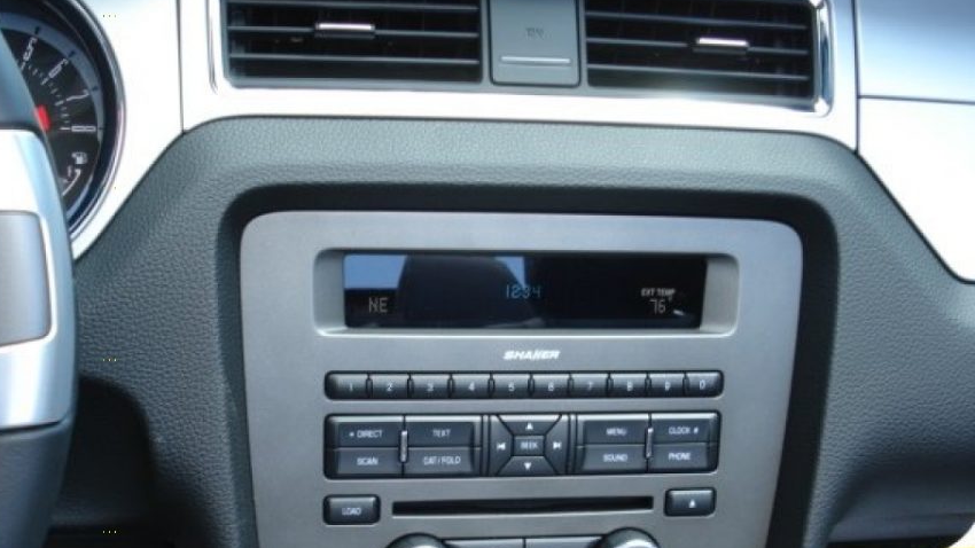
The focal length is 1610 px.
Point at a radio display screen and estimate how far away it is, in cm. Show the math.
Location: (523, 292)
Edge pixels: (344, 289), (702, 292)
Apparent span = √((702 − 344)² + (292 − 289)²) = 358 px
Physical span ≈ 17.1 cm
Depth = focal length × physical span ÷ apparent span = 1610 × 17.1 ÷ 358 = 76.9 cm
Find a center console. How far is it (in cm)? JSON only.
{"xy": [507, 460], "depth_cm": 77.0}
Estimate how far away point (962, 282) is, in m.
0.80
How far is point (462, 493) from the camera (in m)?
0.78
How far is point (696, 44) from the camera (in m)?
0.76
